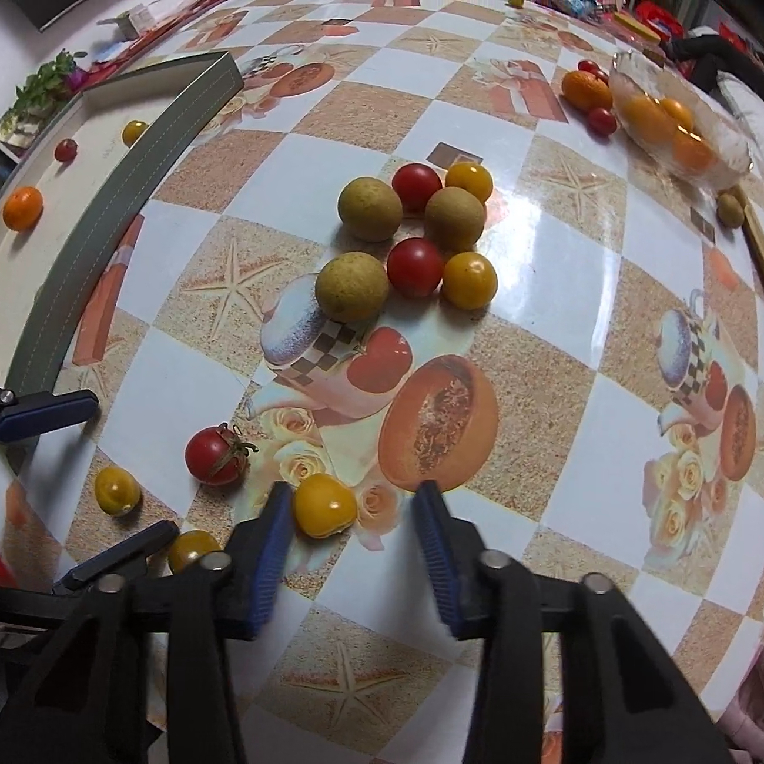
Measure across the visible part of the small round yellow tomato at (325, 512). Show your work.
Actual size ≈ 2.2 cm
Edge pixels: (313, 474), (333, 535)
Apparent size = √((333 - 313)² + (535 - 474)²) = 64 px
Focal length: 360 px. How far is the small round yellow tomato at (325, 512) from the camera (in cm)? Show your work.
Depth = focal length × actual size / apparent size = 360 × 2.2 / 64 = 12.4 cm
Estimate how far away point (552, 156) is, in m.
0.143
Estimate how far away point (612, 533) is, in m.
0.113
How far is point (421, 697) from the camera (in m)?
0.111
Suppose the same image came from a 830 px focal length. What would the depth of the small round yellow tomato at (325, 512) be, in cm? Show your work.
Depth = focal length × actual size / apparent size = 830 × 2.2 / 64 = 28.5 cm
